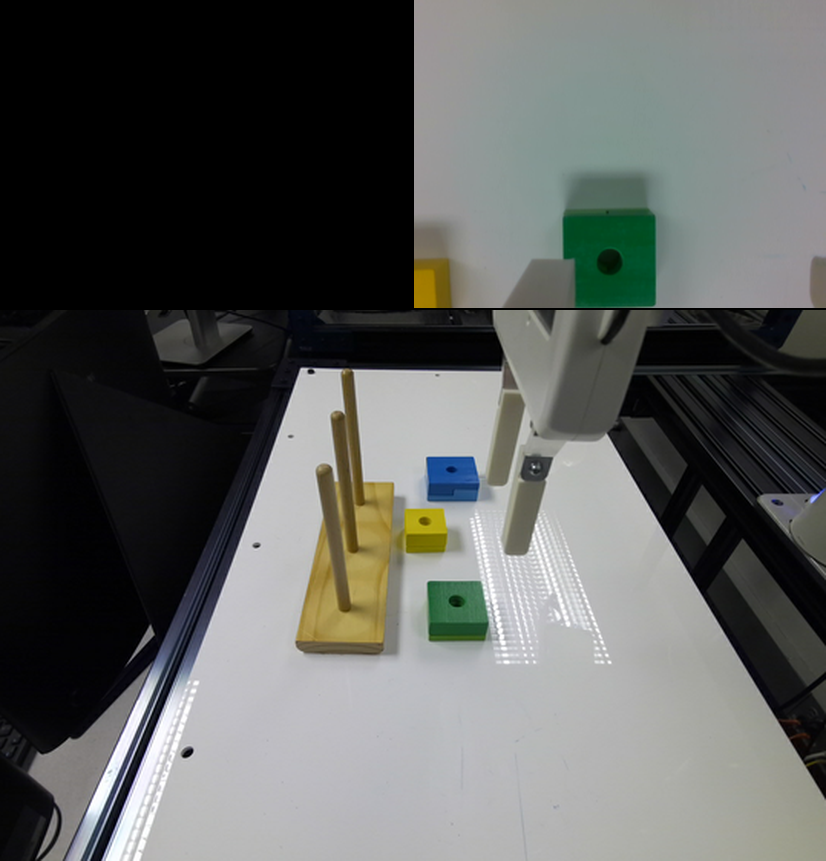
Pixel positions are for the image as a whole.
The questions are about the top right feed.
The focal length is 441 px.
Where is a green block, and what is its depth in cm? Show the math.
Pixel: (610, 259)
Edge pixels: (610, 210), (610, 307)
Size in pixels = 307 - 210 = 97 px
Actual size ≈ 5.8 cm
Distance from the camera = focal length × actual size / size in pixels = 441 × 5.8 / 97 = 26.4 cm
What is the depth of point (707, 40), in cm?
29.3
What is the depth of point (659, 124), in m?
0.29
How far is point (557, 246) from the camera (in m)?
0.30
